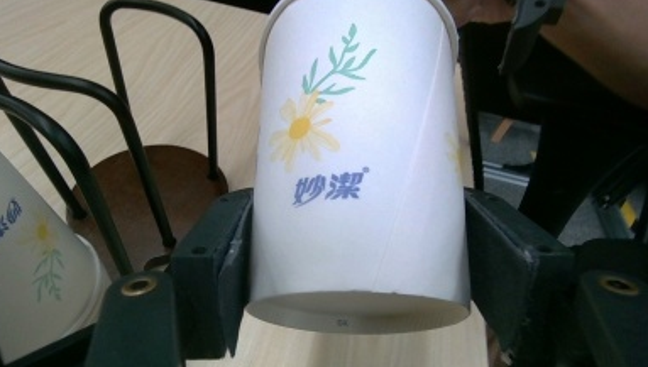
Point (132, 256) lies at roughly 23 centimeters from the camera.
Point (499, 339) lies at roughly 8 centimeters from the camera.
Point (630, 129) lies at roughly 35 centimeters from the camera.
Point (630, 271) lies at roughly 31 centimeters from the camera.
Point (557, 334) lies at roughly 7 centimeters from the camera.
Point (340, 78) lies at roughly 8 centimeters from the camera.
